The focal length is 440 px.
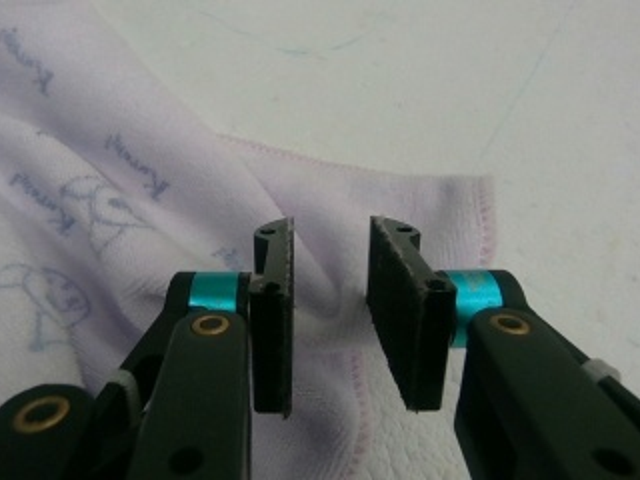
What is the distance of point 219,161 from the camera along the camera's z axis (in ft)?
0.43

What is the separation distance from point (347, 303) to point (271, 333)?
49 mm

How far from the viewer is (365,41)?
195 mm

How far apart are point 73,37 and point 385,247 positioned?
0.14 metres

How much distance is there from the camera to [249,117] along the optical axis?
0.547ft

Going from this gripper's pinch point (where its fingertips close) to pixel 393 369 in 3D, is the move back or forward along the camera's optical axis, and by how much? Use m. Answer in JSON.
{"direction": "back", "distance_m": 0.022}

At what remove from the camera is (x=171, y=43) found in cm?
18.0

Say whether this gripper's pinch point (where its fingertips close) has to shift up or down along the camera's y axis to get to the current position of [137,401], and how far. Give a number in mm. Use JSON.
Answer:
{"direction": "down", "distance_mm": 18}

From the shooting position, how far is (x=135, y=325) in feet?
0.35

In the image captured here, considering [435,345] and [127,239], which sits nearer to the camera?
[435,345]

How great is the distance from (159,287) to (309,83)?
4.34 inches

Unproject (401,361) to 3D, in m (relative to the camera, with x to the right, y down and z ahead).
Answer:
(0.016, 0.024, 0.086)

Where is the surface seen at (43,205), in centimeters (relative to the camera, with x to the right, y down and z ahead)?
(-8.4, -1.1, 12.6)

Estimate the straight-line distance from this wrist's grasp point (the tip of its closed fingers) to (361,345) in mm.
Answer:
24

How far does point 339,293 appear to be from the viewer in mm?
126

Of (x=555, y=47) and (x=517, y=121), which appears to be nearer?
(x=517, y=121)

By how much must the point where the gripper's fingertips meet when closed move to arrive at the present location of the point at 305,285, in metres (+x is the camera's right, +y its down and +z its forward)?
(-0.005, 0.007, 0.013)

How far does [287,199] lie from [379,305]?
5.5 centimetres

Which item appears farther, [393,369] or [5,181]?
[5,181]

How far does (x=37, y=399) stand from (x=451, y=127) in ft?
0.54

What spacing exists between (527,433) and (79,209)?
121mm

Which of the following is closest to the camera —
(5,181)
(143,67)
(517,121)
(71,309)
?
(71,309)

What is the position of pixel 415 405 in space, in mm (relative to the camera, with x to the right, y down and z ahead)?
(17, 30, 82)

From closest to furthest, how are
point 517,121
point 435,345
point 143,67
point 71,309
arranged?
point 435,345 < point 71,309 < point 143,67 < point 517,121

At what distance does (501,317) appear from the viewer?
0.240ft

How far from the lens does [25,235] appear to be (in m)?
0.12

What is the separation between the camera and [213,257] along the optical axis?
125 millimetres
